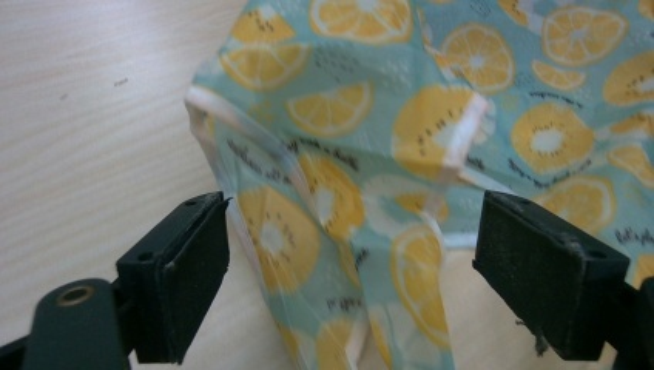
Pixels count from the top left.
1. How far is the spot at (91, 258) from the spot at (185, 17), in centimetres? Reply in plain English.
The spot at (91, 258) and the spot at (185, 17) are 18.7 centimetres apart.
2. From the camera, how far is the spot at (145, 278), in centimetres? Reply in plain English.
Seen from the camera, the spot at (145, 278) lies at a depth of 6.3 centimetres.
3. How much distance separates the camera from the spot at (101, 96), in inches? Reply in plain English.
From where the picture was taken, the spot at (101, 96) is about 8.1 inches away.
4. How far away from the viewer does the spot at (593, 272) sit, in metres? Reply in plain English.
Along the camera's viewing axis, the spot at (593, 272) is 0.062 metres out.
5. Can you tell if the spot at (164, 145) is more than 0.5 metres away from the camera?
no
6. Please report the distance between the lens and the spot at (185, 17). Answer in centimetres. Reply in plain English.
From where the picture was taken, the spot at (185, 17) is about 25.1 centimetres away.
